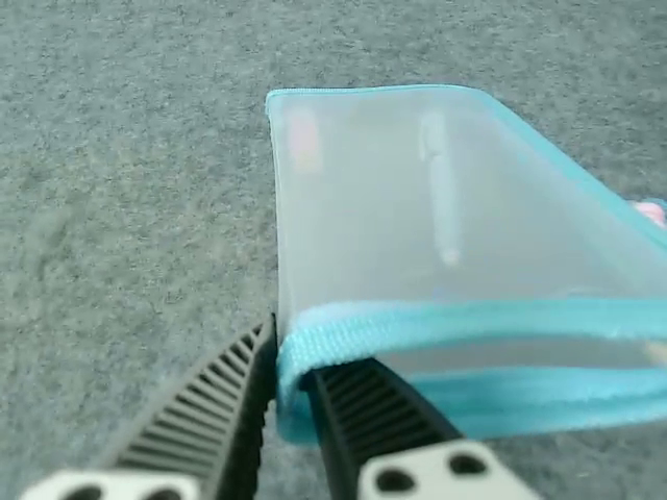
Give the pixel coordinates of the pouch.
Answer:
(438, 230)

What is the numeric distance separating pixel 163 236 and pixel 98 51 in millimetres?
151

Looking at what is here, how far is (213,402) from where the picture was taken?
9.0 cm

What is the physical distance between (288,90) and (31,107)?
0.152m

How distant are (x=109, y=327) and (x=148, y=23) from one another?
0.681 ft

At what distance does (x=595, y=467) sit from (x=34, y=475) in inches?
8.50

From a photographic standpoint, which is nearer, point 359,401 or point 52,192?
point 359,401

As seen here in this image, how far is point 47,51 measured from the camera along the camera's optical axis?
30.0 cm

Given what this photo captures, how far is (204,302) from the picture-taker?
21.4cm

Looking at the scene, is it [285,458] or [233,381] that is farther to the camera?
[285,458]

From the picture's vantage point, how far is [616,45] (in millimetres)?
279

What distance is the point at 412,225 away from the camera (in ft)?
0.697

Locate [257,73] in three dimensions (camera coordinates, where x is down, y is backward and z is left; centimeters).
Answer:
(-11.0, -28.5, 4.6)

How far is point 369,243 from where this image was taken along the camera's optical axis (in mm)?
207

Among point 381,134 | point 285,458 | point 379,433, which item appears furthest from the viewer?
point 381,134

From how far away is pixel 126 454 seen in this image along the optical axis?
7.8 cm

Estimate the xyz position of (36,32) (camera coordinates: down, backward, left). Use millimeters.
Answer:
(-146, -310, 196)

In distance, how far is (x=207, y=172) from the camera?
24.8cm
